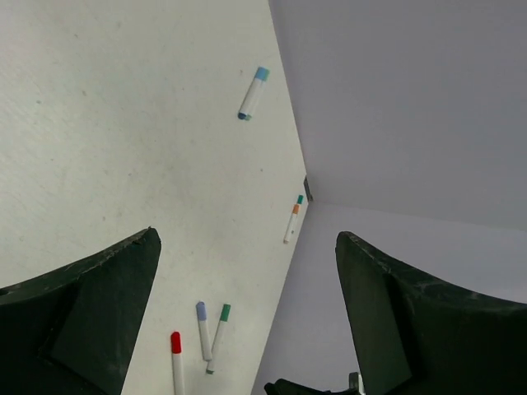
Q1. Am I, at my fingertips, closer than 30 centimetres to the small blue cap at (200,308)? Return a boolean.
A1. False

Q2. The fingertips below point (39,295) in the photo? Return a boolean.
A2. False

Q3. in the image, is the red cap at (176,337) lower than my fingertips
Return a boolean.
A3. True

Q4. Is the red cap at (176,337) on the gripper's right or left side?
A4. left

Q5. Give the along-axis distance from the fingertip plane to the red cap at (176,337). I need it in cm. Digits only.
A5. 6

